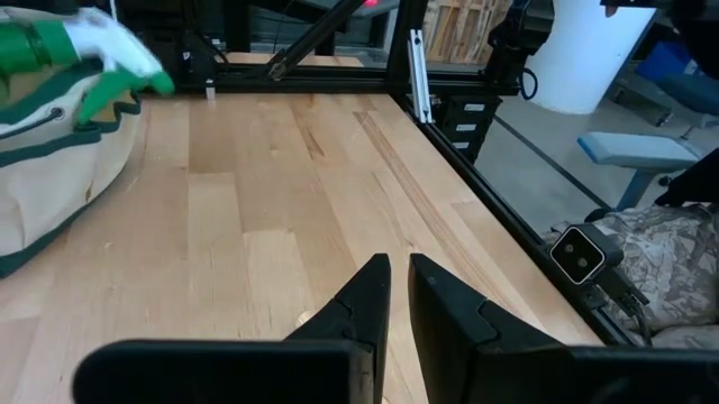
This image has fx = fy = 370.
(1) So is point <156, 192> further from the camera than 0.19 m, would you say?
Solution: Yep
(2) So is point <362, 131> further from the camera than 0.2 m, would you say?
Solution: Yep
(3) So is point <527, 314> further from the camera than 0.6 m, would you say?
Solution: Nope
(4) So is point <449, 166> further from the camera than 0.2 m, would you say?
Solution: Yep
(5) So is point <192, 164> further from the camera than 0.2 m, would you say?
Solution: Yep
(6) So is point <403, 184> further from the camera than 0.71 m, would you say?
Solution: Nope
